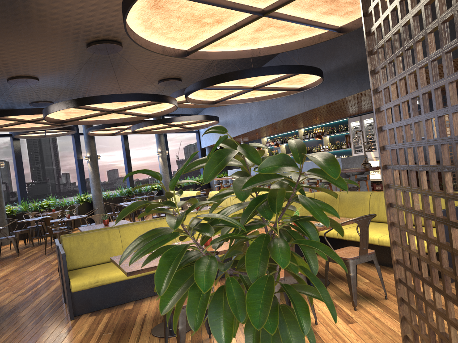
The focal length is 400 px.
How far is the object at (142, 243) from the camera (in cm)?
414.3
